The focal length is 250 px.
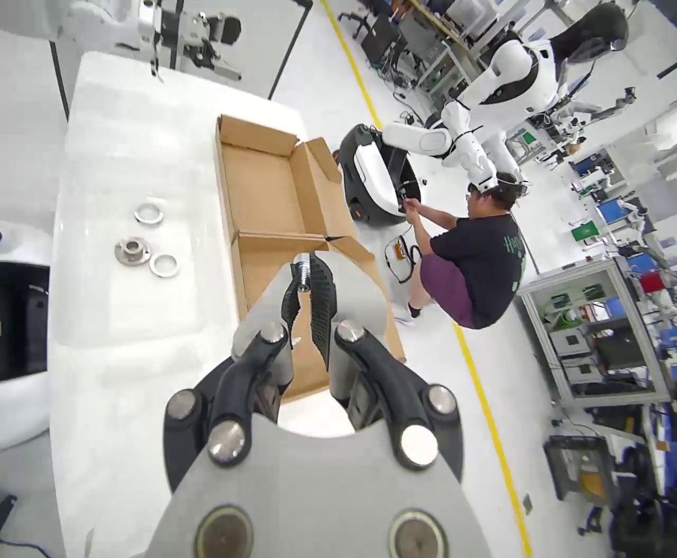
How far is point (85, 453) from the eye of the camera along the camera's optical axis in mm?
329

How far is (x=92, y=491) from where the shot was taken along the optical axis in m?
0.32

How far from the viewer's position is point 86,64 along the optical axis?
0.56 metres

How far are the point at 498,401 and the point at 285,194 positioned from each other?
2328mm

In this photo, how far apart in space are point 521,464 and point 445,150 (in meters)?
2.38

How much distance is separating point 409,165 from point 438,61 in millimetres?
2881

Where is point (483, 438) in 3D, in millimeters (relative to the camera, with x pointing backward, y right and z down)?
(-1728, 1114, 1212)

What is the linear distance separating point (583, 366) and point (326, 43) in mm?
4446

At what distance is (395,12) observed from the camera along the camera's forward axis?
10.706 ft

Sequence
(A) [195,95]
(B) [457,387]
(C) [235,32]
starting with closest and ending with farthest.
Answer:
(C) [235,32]
(A) [195,95]
(B) [457,387]

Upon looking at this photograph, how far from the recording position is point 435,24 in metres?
3.30

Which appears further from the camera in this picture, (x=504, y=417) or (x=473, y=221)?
(x=504, y=417)

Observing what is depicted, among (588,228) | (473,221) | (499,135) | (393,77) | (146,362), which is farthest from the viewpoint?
(588,228)

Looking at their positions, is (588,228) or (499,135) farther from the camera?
(588,228)

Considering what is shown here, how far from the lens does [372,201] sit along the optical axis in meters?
1.69

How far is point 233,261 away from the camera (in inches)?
20.12

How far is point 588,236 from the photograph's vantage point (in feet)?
14.50

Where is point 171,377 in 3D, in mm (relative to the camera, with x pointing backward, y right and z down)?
(-413, -253, 178)

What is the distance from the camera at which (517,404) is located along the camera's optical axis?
2076mm

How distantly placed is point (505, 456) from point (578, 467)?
0.83m

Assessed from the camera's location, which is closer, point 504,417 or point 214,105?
point 214,105

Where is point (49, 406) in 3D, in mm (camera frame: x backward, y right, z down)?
(-333, -387, 194)

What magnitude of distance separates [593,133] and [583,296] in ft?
12.01
